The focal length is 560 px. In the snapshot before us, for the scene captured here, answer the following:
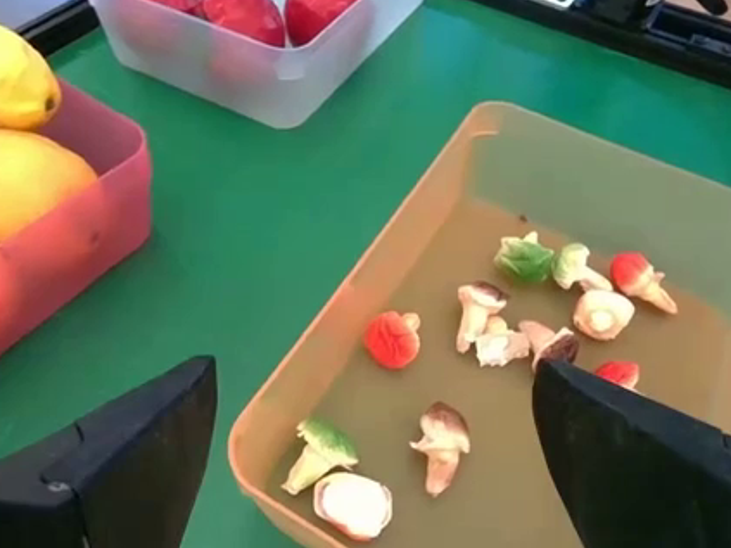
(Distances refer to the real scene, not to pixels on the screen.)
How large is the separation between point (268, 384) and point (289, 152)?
0.221 metres

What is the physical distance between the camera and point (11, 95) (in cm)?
27.1

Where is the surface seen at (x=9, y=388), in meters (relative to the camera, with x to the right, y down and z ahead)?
(-0.178, 0.057, 0.261)

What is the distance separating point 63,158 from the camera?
27.6 centimetres

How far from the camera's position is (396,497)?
0.825 feet

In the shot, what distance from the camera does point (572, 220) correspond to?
0.348 metres

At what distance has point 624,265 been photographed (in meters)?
0.329

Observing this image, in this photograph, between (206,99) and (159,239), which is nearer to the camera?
(159,239)

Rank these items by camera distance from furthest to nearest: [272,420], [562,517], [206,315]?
[206,315] > [562,517] > [272,420]

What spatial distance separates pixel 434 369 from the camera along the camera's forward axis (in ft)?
0.960

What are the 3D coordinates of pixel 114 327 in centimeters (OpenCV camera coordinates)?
(-13.5, 2.9, 28.9)

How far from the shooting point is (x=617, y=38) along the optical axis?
1.638 feet

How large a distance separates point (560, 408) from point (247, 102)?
1.142 feet

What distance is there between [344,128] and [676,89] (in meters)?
0.276

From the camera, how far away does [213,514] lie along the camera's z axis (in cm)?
23.8

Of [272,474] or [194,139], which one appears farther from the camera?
[194,139]

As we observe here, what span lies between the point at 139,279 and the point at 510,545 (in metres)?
0.233

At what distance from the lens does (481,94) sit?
44.6cm

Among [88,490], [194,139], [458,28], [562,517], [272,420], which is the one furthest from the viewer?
[458,28]

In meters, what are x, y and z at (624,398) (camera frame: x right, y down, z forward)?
(0.040, 0.019, 0.090)

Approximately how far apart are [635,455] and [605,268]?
0.938 ft

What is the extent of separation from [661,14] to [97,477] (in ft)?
1.930

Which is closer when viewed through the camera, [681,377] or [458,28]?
[681,377]
